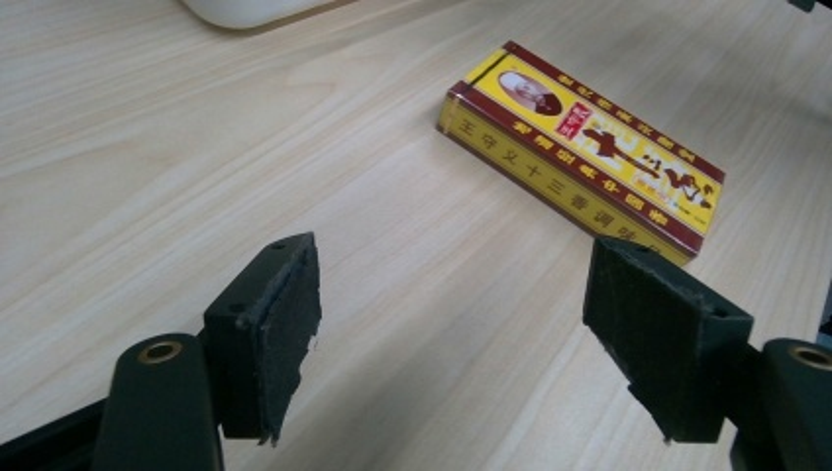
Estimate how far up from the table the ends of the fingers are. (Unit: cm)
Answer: 4.5
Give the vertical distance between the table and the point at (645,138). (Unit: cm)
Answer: 2.4
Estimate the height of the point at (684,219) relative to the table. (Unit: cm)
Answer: 2.4
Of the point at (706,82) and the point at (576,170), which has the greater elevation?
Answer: point at (576,170)
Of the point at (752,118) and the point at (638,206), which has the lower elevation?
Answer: point at (752,118)
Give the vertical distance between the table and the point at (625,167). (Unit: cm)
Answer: 2.4
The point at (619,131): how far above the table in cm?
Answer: 2.4
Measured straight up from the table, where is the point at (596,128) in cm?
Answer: 2.4
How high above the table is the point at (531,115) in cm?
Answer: 2.4
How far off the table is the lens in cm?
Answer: 14.2
